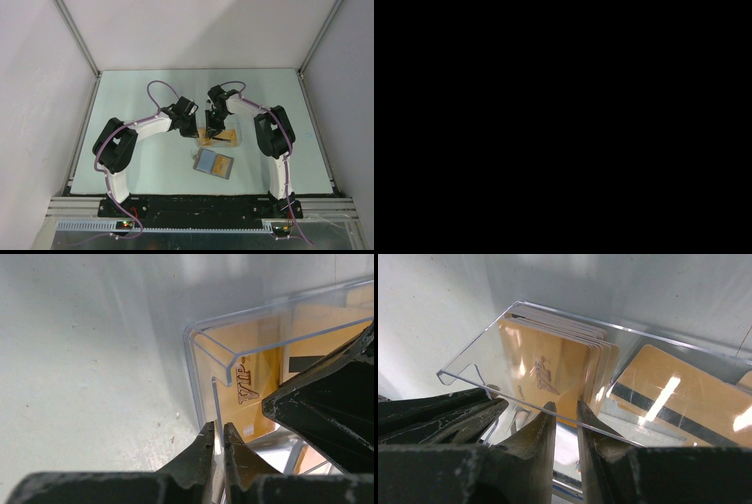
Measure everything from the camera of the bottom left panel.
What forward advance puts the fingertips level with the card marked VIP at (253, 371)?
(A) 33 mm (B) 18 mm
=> (A) 33 mm
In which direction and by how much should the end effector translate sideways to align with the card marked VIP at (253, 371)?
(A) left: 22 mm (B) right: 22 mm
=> (B) right: 22 mm
